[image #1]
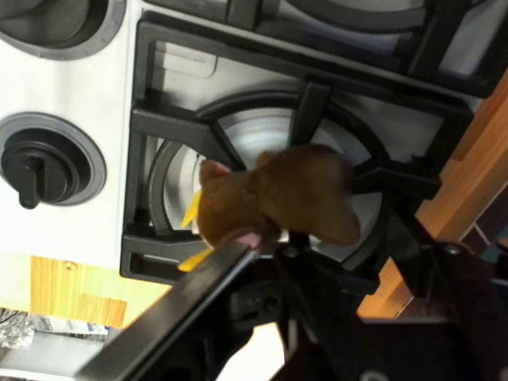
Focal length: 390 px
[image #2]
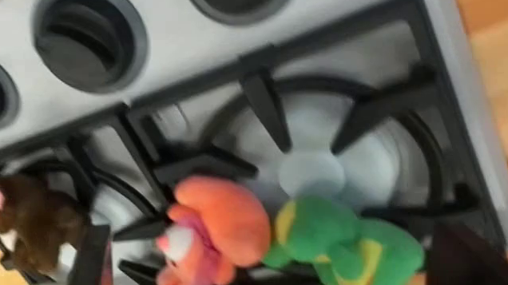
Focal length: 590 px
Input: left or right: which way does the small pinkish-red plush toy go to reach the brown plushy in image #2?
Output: Left
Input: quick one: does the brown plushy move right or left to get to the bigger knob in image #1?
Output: Left
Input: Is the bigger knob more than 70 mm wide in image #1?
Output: No
